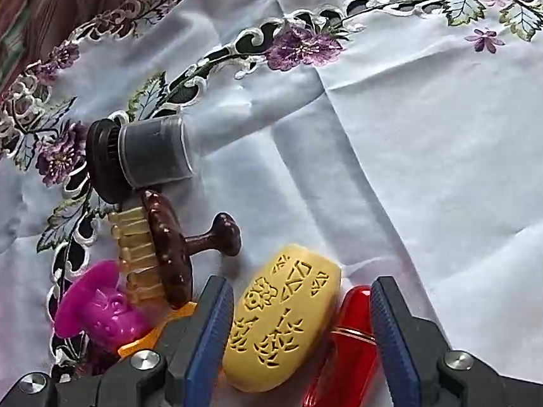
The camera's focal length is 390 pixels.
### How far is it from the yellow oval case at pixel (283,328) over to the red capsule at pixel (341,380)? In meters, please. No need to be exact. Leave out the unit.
0.03

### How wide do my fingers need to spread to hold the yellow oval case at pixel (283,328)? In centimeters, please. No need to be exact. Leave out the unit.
4

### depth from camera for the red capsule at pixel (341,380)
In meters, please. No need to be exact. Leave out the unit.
0.15

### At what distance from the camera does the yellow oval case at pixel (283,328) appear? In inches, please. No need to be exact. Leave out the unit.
6

